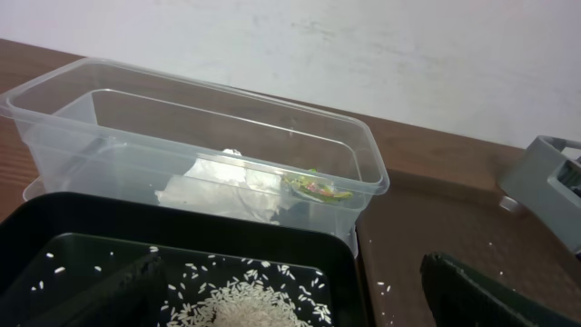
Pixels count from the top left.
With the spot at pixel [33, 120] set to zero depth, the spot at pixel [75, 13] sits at 295 mm.
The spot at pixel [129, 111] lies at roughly 344 mm from the camera.
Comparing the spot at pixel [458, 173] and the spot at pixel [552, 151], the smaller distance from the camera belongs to the spot at pixel [552, 151].
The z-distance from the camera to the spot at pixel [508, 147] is 676 mm.
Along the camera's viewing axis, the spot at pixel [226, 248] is 270 mm out.
